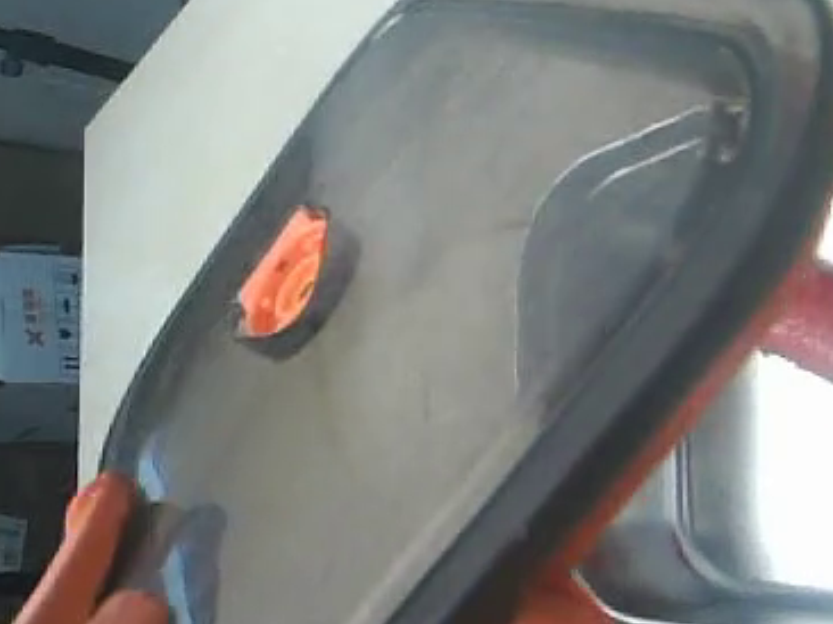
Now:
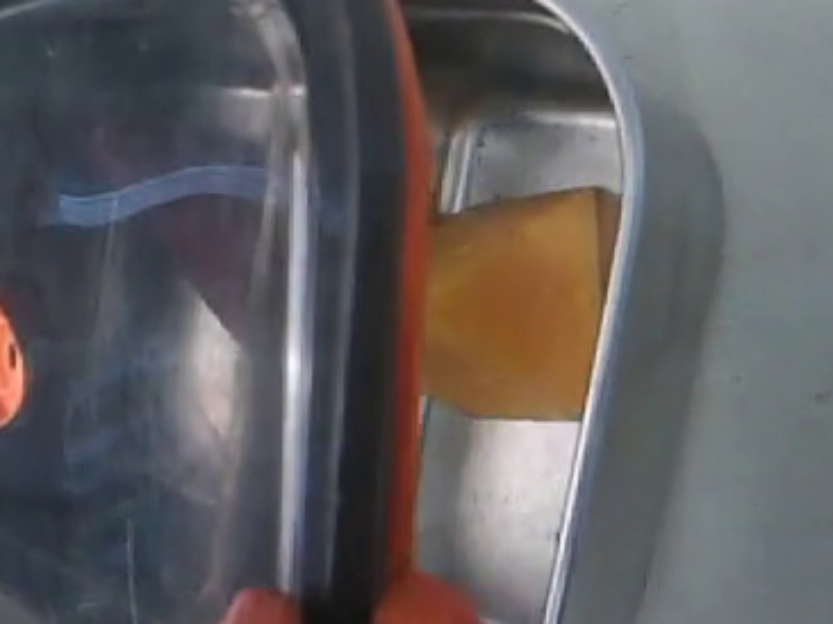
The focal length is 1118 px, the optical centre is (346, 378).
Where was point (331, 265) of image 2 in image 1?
moved
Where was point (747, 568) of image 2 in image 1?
out of view
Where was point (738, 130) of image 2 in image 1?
out of view
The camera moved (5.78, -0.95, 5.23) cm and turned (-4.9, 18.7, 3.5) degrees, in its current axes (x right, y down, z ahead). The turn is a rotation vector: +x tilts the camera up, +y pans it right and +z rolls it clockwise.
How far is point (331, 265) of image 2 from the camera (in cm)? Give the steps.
In image 1: it moved, so can't triangulate
Depth ≈ 11.0 cm
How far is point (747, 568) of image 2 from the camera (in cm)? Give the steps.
In image 1: out of view, so can't triangulate
Depth ≈ 22.2 cm
